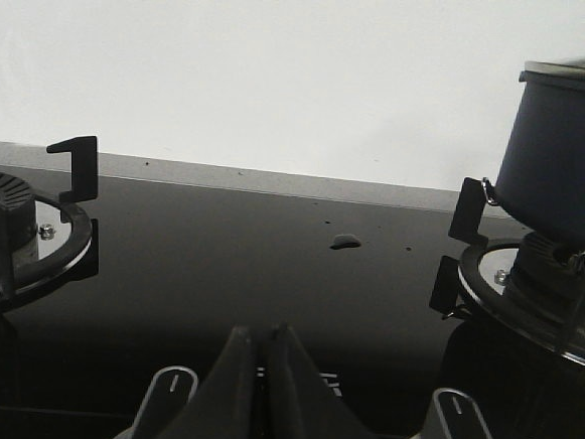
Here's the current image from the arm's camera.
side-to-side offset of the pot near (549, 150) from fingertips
right 161 mm
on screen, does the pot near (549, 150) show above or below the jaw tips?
above
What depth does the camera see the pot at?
278 mm
